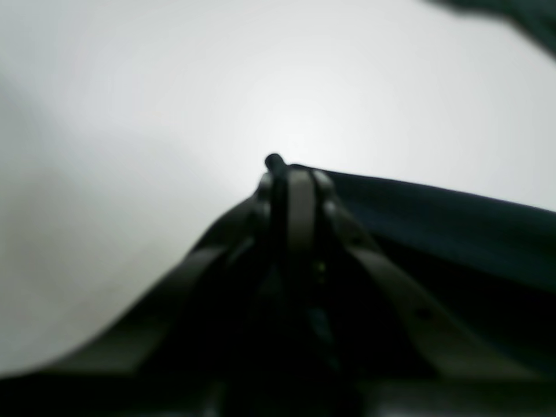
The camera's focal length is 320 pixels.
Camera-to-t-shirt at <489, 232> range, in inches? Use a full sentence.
The camera is separated from the t-shirt at <489, 232> by 6.9 inches.
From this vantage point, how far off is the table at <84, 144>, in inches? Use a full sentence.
In camera coordinates, the table at <84, 144> has a depth of 6.9 inches.
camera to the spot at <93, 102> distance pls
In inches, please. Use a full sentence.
Along the camera's viewing axis, the spot at <93, 102> is 7.1 inches out.
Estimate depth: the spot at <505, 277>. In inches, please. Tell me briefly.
The depth of the spot at <505, 277> is 6.7 inches.
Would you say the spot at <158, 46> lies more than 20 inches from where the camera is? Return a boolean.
False
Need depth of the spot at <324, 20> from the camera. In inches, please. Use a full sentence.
The estimated depth of the spot at <324, 20> from the camera is 8.2 inches.
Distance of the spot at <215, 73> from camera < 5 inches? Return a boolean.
False
